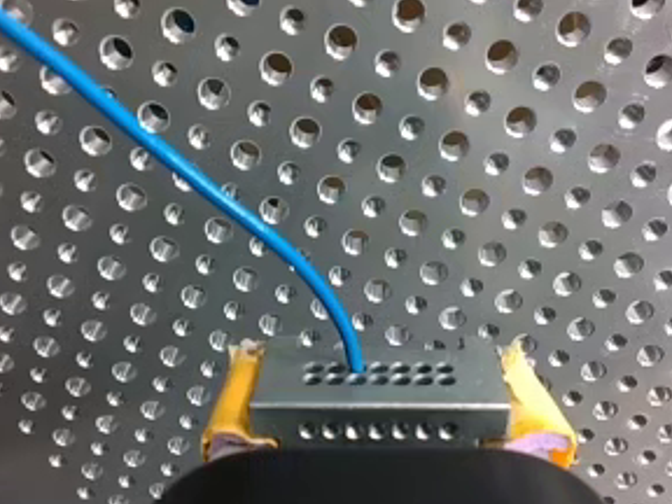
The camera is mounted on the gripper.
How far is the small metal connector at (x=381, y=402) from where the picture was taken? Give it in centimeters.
10.9
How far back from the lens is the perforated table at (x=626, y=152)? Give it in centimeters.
20.9
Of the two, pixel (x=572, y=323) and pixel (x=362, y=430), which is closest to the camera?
pixel (x=362, y=430)
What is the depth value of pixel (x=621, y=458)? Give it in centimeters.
27.2
